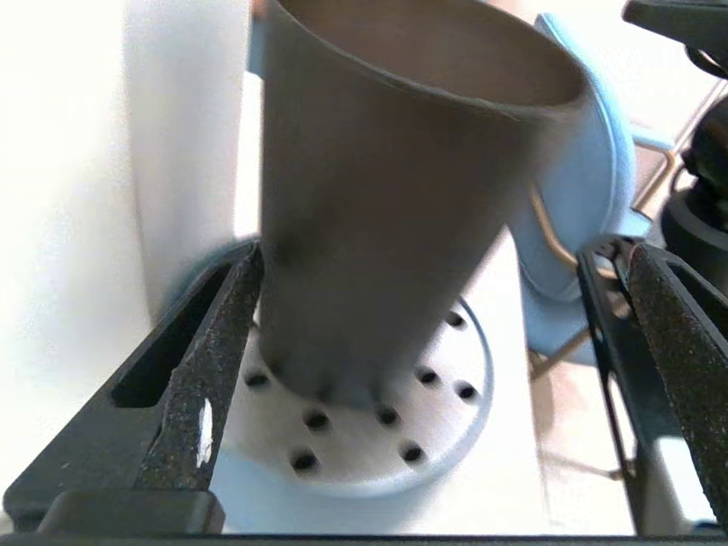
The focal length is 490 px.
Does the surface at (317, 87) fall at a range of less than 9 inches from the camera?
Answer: yes
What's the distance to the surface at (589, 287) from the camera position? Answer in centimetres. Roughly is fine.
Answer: 42 centimetres
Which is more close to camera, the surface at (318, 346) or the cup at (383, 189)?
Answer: the cup at (383, 189)
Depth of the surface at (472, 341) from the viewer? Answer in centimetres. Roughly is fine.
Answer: 20 centimetres
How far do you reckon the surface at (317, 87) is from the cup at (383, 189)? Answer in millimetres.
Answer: 26 millimetres
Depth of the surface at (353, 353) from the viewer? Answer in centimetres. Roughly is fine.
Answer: 15 centimetres
